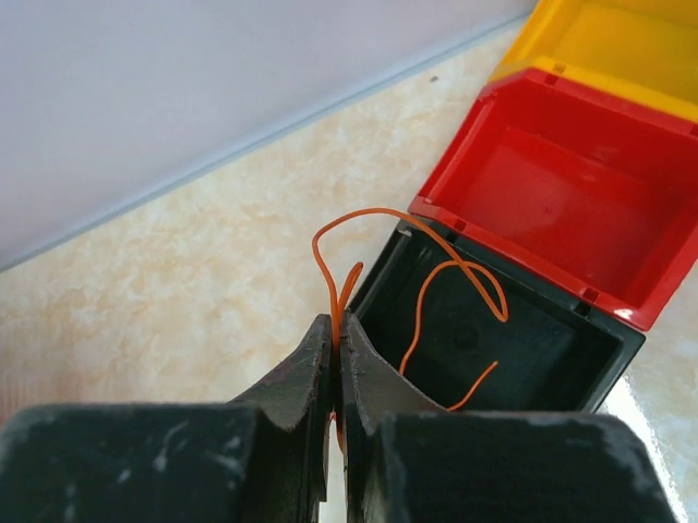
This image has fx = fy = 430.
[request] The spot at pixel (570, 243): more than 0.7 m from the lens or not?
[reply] No
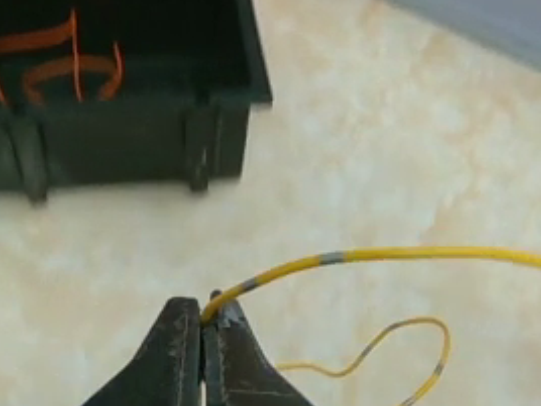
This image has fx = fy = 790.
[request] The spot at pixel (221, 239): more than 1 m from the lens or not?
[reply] No
